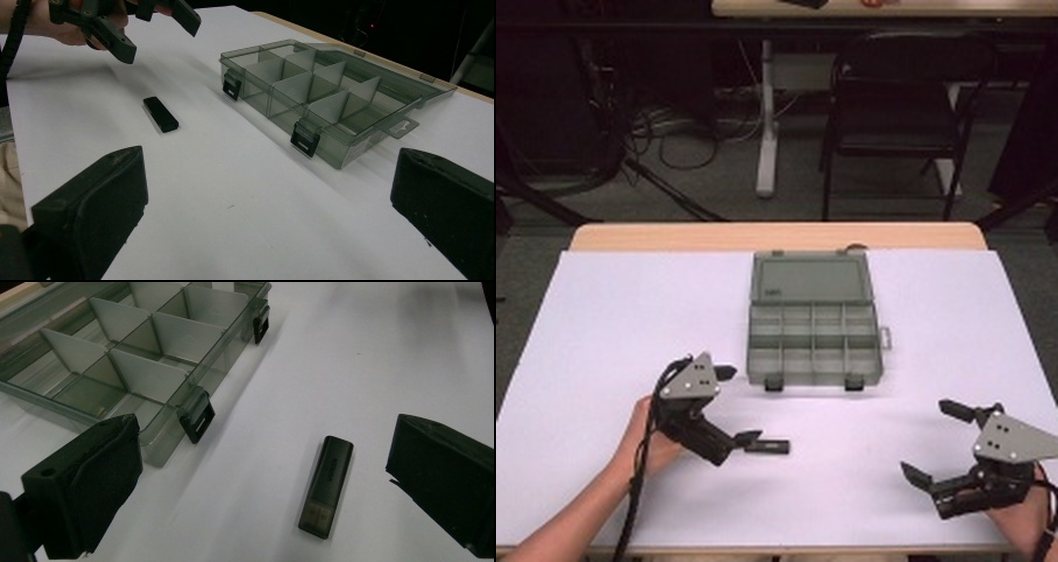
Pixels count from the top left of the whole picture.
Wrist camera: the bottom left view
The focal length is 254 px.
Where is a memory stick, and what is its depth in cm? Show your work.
Position in the image: (325, 486)
Edge pixels: (311, 483), (340, 491)
Apparent size = √((340 − 311)² + (491 − 483)²) = 30 px
Real size ≈ 1.7 cm
Depth = focal length × real size ÷ apparent size = 254 × 1.7 ÷ 30 = 14.4 cm
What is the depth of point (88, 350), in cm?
17.6
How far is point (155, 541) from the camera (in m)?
0.13
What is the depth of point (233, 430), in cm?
17.8
